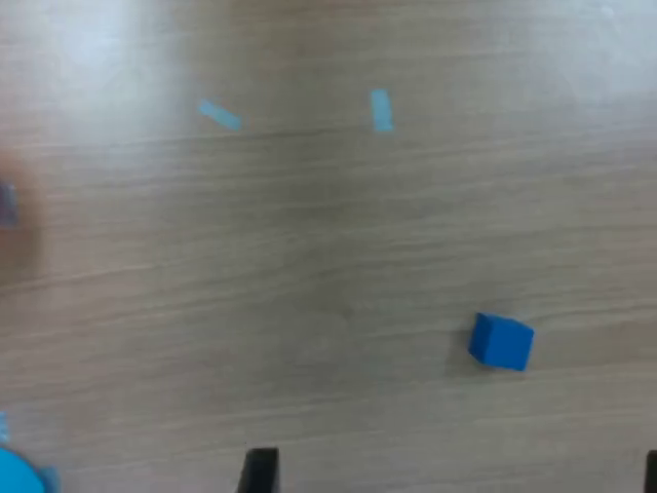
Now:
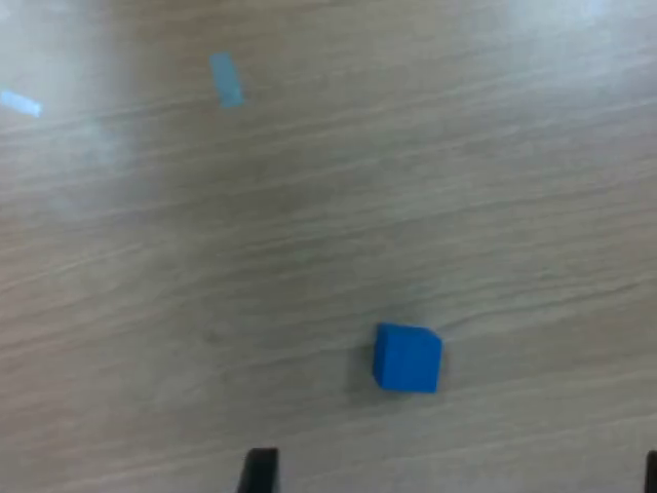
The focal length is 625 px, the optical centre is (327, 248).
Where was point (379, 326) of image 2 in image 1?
[478, 315]
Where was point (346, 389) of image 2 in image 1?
[447, 363]
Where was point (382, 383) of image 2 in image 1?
[483, 360]
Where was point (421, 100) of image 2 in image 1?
[531, 139]
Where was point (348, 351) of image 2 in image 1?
[452, 333]
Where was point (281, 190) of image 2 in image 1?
[414, 201]
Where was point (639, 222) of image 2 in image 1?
out of view
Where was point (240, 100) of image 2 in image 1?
[391, 127]
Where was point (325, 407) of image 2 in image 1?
[430, 375]
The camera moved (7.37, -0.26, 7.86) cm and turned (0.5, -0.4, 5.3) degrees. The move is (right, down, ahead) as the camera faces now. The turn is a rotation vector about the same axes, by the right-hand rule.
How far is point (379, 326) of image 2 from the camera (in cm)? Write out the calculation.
Match in image 1: (478, 315)
Lens distortion: small
With the camera's turn undone = (478, 315) rotated by (-0.5, 0.4, -5.3) degrees = (489, 306)
Parallax in x = 489 - 379 = 110 px
Pixels from centre = 489 - 327 = 162 px
Depth = (focal length * move right - pixels from centre * move ahead) / parallax = (625 * 7.37 - 162 * 7.86) / 110 = (4606.25 - 1273.32) / 110 = 3332.93 / 110 = 30.3 cm
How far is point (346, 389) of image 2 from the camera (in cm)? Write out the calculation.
Match in image 1: (447, 363)
Lens distortion: small
With the camera's turn undone = (447, 363) rotated by (-0.5, 0.4, -5.3) degrees = (462, 357)
Parallax in x = 462 - 346 = 116 px
Pixels from centre = 462 - 327 = 135 px
Depth = (focal length * move right - pixels from centre * move ahead) / parallax = (625 * 7.37 - 135 * 7.86) / 116 = (4606.25 - 1061.1) / 116 = 3545.15 / 116 = 30.6 cm
